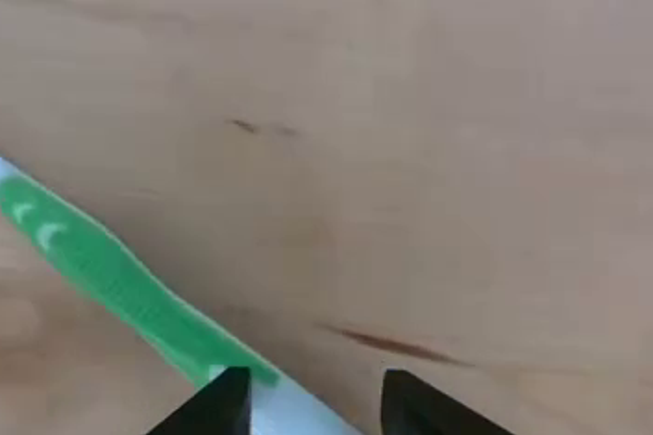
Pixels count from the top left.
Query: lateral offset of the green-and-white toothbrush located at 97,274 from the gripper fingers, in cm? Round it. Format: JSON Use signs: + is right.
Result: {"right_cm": -4}
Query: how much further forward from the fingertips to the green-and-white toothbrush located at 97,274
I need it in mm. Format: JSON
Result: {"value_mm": 7}
